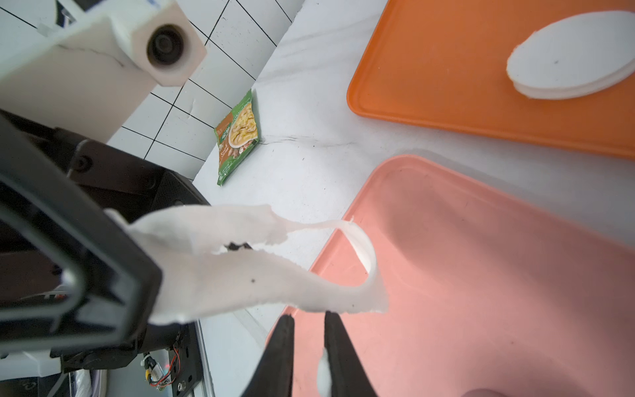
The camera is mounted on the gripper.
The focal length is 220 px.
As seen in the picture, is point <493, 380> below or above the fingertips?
Below.
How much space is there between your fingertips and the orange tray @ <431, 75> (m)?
0.262 metres.
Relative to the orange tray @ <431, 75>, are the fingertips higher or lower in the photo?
Lower.
